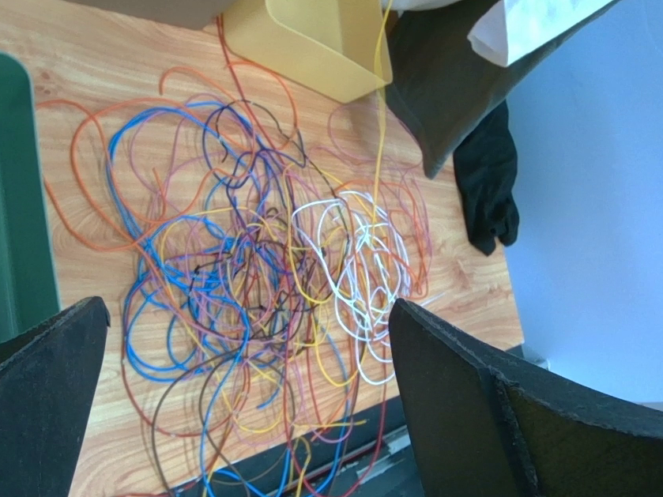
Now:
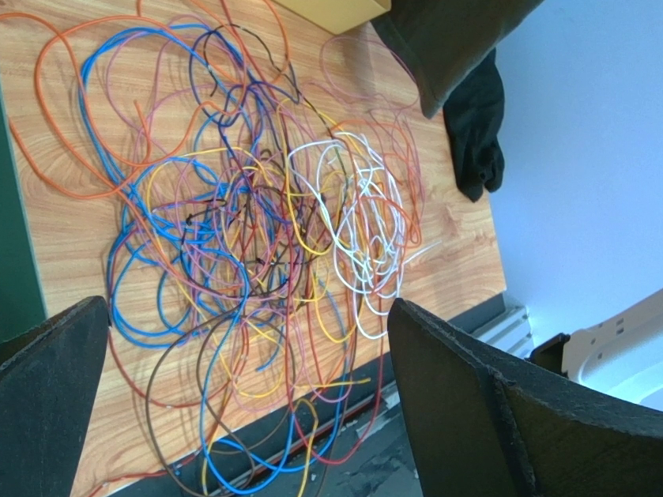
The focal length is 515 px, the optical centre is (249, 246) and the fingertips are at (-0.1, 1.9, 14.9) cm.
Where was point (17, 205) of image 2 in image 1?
[47, 253]
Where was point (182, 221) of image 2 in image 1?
[191, 271]
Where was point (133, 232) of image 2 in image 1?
[147, 280]
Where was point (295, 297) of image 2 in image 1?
[295, 342]
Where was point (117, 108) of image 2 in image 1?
[139, 174]
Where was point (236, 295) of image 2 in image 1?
[239, 338]
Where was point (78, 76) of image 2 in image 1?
[106, 148]
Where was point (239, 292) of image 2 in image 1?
[242, 335]
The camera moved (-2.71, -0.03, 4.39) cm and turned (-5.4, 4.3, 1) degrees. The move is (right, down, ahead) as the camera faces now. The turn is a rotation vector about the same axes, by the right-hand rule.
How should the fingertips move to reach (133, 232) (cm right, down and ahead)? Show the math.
Same point in image 1: (147, 280)
Lens distortion: small
Without the rotation = (147, 280) rotated by (5.4, -4.3, -1) degrees = (107, 234)
Parallax in x = 107 - 133 = -26 px
Pixels from centre = 107 - 249 = -142 px
Depth = (focal length × move right - pixels from centre × move ahead) / parallax = (515 × (-2.71) - (-142) × 4.39) / (-26) = (-1395.65 - (-623.38)) / (-26) = -772.27 / (-26) = 29.7 cm
Right of the camera = (x - centre x) × depth / focal length = (133 - 249) × 29.7 / 515 = -6.7 cm
Down from the camera = (y - centre y) × depth / focal length = (232 - 246) × 29.7 / 515 = -0.8 cm
From the fingertips = (right, down, depth) - fingertips = (-6.7, -0.8, 29.7) - (-0.1, 1.9, 14.9) = (-6.6, -2.7, 14.8) cm
Would the fingertips close on that exact spot? no
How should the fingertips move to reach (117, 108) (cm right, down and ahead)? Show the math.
Same point in image 1: (139, 174)
Lens distortion: small
Without the rotation = (139, 174) rotated by (5.4, -4.3, -1) degrees = (94, 124)
Parallax in x = 94 - 117 = -23 px
Pixels from centre = 94 - 249 = -155 px
Depth = (focal length × move right - pixels from centre × move ahead) / parallax = (515 × (-2.71) - (-155) × 4.39) / (-23) = (-1395.65 - (-680.45)) / (-23) = -715.2 / (-23) = 31.1 cm
Right of the camera = (x - centre x) × depth / focal length = (117 - 249) × 31.1 / 515 = -8.0 cm
Down from the camera = (y - centre y) × depth / focal length = (108 - 246) × 31.1 / 515 = -8.3 cm
From the fingertips = (right, down, depth) - fingertips = (-8.0, -8.3, 31.1) - (-0.1, 1.9, 14.9) = (-7.9, -10.2, 16.2) cm
Would the fingertips close on that exact spot? no
